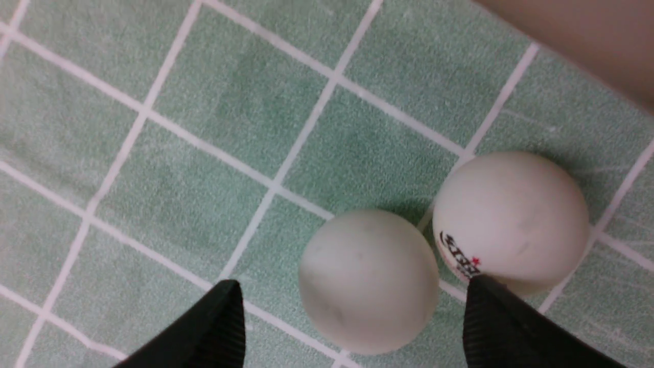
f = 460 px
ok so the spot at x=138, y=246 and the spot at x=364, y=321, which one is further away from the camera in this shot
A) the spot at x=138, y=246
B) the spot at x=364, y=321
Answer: A) the spot at x=138, y=246
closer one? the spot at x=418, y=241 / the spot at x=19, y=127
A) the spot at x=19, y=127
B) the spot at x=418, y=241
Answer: B) the spot at x=418, y=241
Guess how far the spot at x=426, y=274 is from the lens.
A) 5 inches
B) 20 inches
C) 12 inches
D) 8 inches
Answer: A) 5 inches
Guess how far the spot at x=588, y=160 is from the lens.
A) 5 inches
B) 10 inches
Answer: A) 5 inches
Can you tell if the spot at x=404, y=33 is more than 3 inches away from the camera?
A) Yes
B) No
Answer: A) Yes
